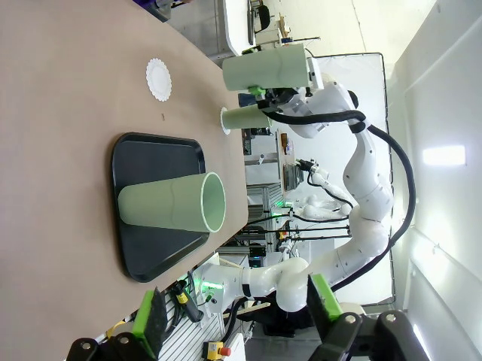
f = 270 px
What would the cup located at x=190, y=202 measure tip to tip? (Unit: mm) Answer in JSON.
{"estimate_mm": 170}
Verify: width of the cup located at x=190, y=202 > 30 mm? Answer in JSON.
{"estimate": true}
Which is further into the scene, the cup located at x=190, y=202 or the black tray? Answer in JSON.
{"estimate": "black tray"}
